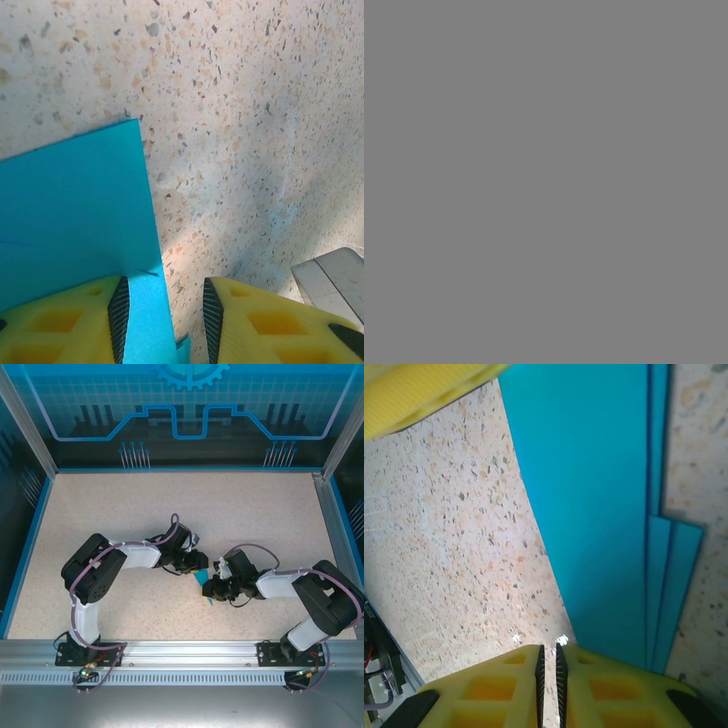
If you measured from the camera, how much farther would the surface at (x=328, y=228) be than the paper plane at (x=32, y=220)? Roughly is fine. 0.19 m
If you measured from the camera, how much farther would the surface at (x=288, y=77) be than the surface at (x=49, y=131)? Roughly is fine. 0.08 m
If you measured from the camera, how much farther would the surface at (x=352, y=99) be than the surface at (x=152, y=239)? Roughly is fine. 0.12 m
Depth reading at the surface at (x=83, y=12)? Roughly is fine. 0.07 m
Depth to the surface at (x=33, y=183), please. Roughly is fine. 0.06 m
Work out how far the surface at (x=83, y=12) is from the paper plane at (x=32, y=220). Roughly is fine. 0.05 m
